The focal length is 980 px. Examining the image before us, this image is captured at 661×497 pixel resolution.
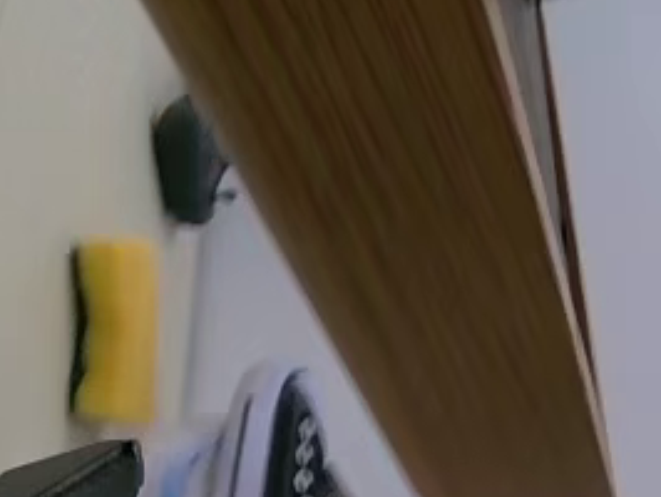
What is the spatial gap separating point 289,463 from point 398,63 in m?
0.345

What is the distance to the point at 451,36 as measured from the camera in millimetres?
99

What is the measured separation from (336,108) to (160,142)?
49.5cm

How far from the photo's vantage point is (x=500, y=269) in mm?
121

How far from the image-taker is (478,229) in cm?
11.6

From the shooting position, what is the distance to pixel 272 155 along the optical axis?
0.376ft

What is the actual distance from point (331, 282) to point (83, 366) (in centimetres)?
33.5

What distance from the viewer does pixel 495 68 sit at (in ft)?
0.338

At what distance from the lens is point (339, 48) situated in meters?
0.100

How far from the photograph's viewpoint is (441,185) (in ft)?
0.365

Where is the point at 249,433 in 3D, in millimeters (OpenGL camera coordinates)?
(-34, -79, -414)

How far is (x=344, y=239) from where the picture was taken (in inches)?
4.79

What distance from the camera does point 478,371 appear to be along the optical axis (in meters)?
0.135

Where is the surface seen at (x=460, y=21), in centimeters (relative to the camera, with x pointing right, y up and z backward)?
(1.3, 2.2, -9.8)

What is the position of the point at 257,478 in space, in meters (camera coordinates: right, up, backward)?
(-0.030, -0.095, -0.398)
